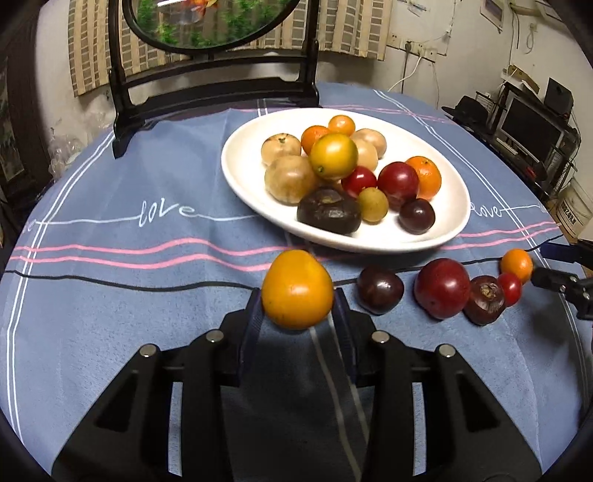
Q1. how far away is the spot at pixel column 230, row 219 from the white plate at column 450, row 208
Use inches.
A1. That's roughly 8.2 inches.

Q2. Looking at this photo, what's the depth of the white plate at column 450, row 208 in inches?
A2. Roughly 7.3 inches from the viewpoint.

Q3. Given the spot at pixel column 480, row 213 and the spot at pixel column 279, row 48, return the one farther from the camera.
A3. The spot at pixel column 279, row 48 is further away.

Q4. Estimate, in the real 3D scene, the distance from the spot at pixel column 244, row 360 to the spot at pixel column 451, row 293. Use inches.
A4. They're about 4.8 inches apart.

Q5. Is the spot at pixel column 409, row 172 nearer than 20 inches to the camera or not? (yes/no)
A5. yes

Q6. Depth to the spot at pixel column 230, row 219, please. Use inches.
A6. The spot at pixel column 230, row 219 sits about 7.3 inches away.

